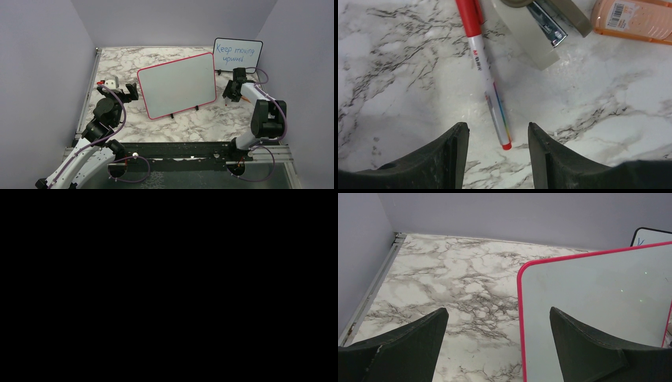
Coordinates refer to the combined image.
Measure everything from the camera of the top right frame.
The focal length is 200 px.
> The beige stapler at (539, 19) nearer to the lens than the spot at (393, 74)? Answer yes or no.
Yes
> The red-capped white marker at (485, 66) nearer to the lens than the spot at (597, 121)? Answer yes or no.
Yes
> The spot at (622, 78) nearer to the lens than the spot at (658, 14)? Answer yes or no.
No
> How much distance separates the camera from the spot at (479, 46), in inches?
6
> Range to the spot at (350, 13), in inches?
6
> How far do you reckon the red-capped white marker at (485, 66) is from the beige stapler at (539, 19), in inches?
2
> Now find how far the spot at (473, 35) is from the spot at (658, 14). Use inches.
5
